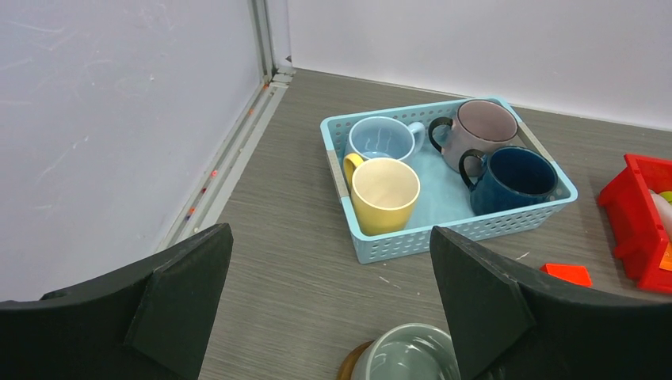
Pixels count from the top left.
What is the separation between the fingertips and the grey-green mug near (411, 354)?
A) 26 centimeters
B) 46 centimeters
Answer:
A) 26 centimeters
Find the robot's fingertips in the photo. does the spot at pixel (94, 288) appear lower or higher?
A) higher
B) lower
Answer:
B) lower
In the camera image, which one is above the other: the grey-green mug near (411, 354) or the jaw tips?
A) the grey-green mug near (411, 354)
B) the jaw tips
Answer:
B) the jaw tips
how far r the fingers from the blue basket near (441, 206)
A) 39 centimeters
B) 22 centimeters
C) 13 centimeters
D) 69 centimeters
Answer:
A) 39 centimeters
